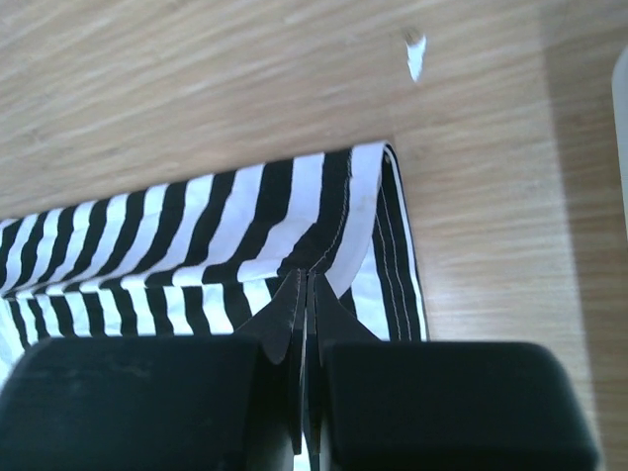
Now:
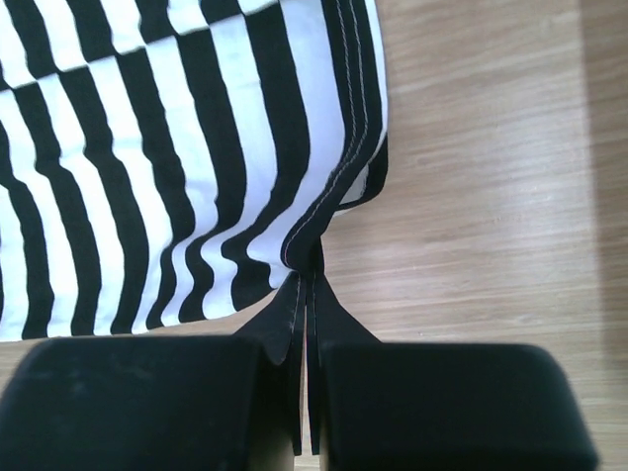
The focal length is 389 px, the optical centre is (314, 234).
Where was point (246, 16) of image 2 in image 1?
hidden
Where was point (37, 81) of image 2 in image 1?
hidden
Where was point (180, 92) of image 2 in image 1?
hidden
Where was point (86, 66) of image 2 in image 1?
hidden
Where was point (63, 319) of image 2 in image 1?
out of view
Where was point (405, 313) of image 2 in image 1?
out of view
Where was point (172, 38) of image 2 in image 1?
hidden
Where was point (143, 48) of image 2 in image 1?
hidden
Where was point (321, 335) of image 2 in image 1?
on the gripper
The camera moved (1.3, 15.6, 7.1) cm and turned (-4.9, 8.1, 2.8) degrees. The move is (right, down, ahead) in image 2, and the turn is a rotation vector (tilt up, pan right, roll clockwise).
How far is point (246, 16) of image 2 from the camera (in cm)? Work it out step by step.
Same point in image 1: hidden, so can't triangulate
Estimated depth ≈ 18.1 cm
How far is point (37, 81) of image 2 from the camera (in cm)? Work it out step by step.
Same point in image 1: hidden, so can't triangulate
Estimated depth ≈ 22.0 cm
